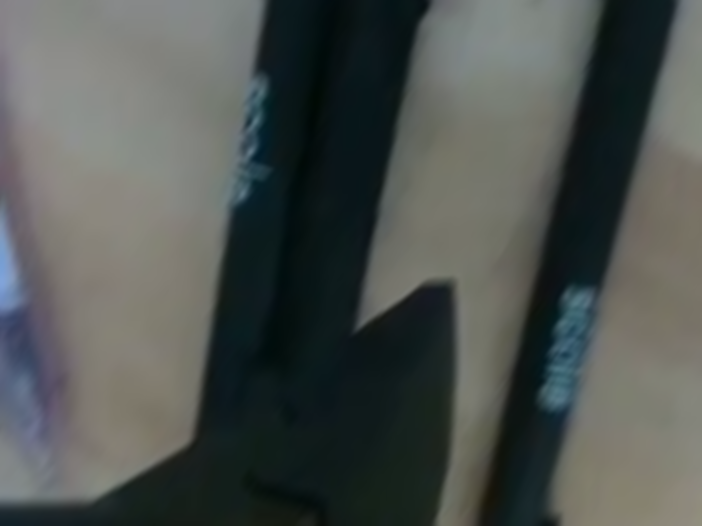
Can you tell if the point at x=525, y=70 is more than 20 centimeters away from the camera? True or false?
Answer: False.
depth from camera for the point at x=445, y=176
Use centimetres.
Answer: About 12.2 centimeters.
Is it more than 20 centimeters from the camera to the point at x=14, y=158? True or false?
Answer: False.
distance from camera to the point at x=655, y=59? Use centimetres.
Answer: About 10.7 centimeters.
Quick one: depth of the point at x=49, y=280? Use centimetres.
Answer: About 14.2 centimeters.
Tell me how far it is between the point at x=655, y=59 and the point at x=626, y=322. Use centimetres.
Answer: About 3.9 centimeters.
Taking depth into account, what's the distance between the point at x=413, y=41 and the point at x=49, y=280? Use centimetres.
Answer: About 6.6 centimeters.
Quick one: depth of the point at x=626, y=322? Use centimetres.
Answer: About 12.2 centimeters.
